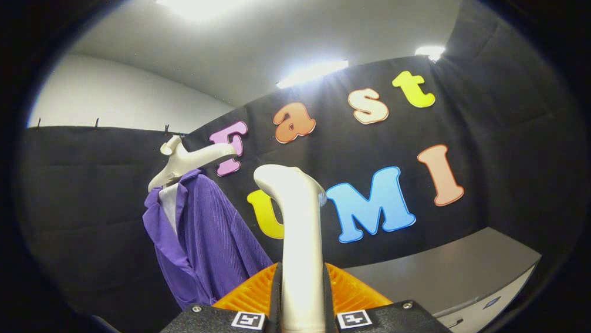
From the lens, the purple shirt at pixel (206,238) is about 14 inches away.
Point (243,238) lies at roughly 15 inches from the camera.
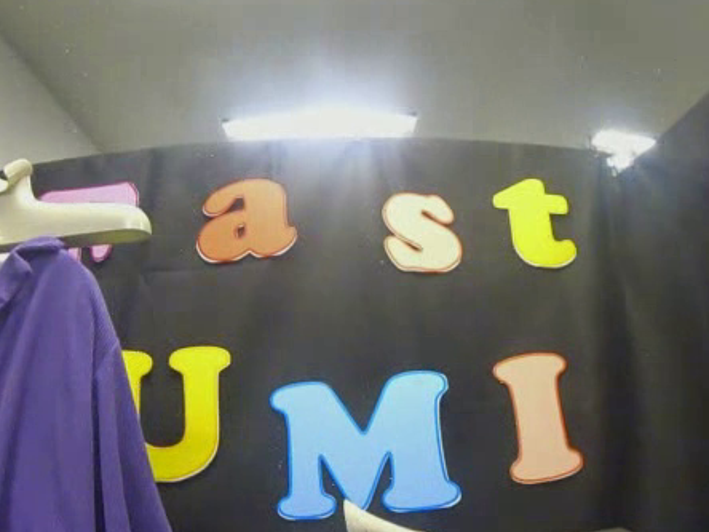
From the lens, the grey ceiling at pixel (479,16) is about 97 inches away.
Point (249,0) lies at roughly 94 inches from the camera.
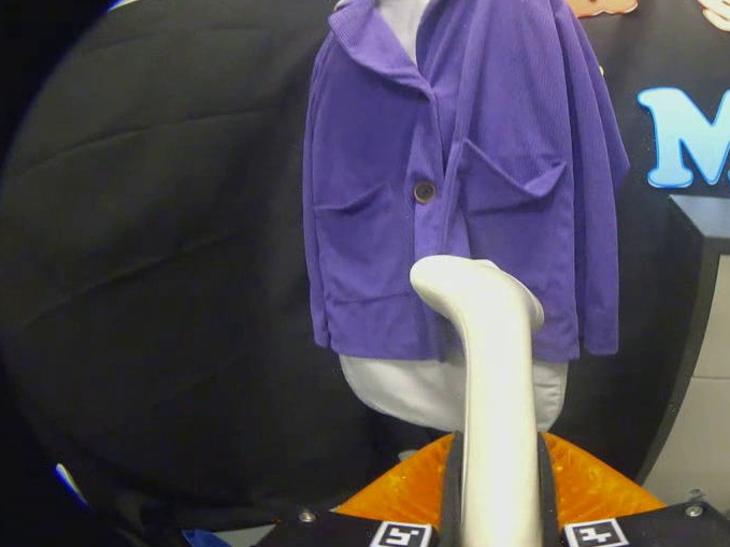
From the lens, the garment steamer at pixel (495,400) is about 5 inches away.
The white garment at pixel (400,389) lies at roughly 17 inches from the camera.
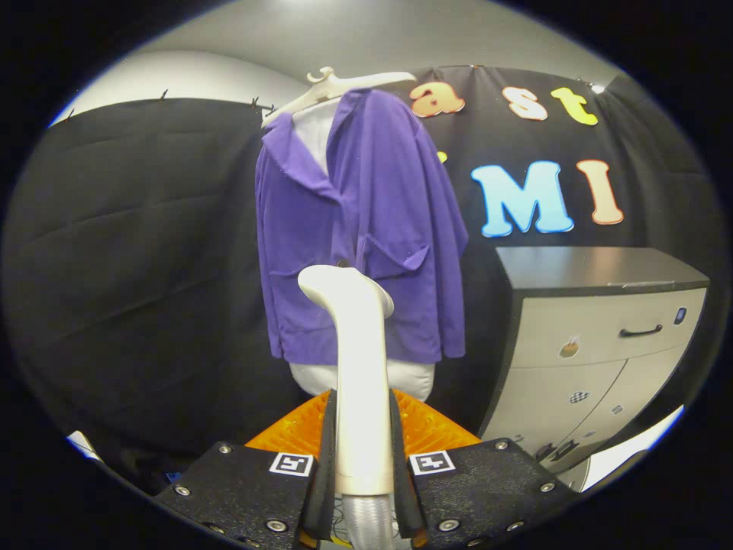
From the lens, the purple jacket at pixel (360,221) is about 15 inches away.
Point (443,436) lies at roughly 3 inches from the camera.
